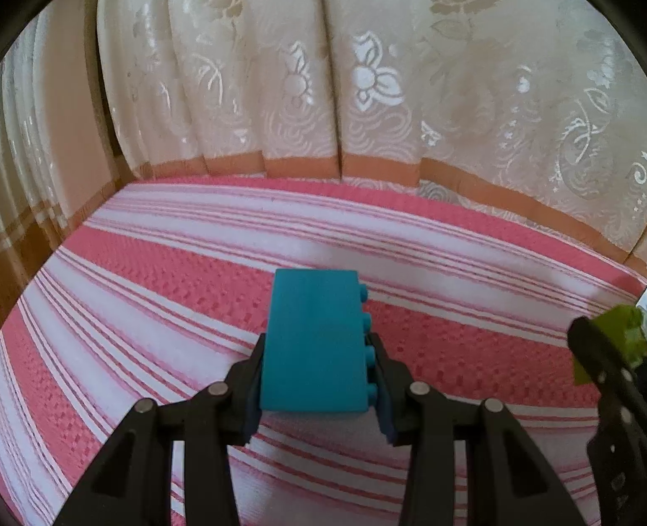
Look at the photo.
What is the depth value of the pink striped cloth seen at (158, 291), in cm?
About 17.4 centimetres from the camera.
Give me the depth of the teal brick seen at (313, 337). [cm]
The teal brick seen at (313, 337) sits about 8.9 centimetres away.
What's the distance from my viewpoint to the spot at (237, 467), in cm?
About 9.0 centimetres.
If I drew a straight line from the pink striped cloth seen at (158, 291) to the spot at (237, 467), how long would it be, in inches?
Best guess: 5.7 inches.
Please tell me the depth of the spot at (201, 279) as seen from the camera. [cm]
About 18.3 centimetres.
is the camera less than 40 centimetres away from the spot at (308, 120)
Yep.
